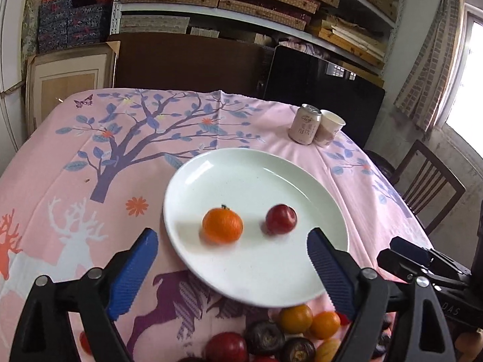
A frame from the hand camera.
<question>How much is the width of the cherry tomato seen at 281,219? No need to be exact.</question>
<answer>0.04 m, roughly.</answer>
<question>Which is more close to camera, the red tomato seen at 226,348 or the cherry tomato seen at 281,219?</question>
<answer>The red tomato sits closer.</answer>
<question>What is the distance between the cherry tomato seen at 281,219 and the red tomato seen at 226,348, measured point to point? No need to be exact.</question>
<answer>Straight line: 0.16 m.</answer>
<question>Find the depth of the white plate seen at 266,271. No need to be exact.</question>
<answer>I'd say 0.23 m.</answer>
